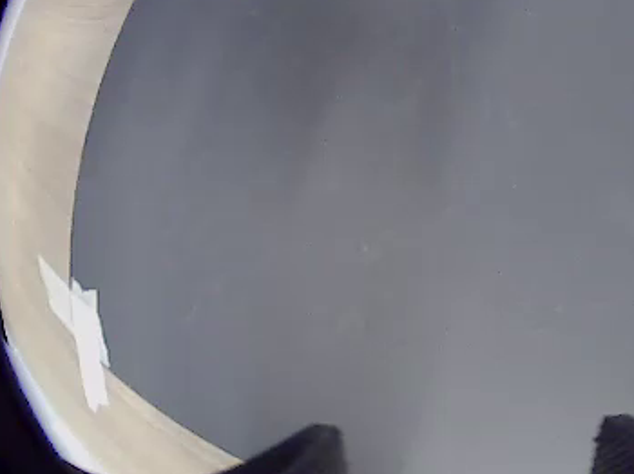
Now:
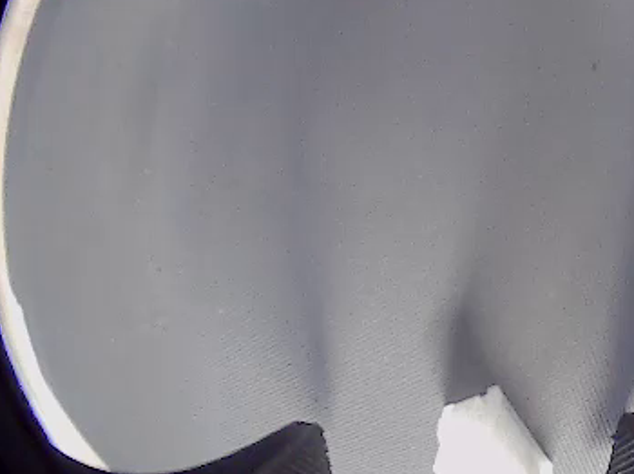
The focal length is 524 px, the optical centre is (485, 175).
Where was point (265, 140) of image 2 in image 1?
[541, 90]
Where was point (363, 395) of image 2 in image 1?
[599, 218]
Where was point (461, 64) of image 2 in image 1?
[629, 61]
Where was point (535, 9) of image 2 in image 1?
out of view
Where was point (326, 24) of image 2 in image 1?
[566, 37]
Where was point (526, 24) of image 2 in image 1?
out of view
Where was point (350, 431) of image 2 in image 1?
[591, 245]
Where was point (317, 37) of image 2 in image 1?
[562, 43]
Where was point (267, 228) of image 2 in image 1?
[546, 133]
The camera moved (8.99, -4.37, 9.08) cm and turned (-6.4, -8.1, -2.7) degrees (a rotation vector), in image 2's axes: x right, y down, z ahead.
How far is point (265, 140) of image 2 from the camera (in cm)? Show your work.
Same point in image 1: (541, 90)
Lens distortion: too large to triangulate
Estimated depth ≈ 8.8 cm
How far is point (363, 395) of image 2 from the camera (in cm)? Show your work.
Same point in image 1: (599, 218)
Lens distortion: too large to triangulate
Estimated depth ≈ 8.6 cm
